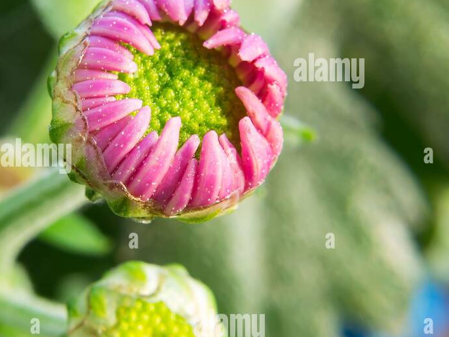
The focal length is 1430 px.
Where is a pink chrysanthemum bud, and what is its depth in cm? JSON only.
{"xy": [168, 104], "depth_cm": 8.8}
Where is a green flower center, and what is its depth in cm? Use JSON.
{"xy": [187, 85], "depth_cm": 8.8}
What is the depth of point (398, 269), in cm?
14.4
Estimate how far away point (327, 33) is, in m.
0.155
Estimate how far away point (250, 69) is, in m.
0.090
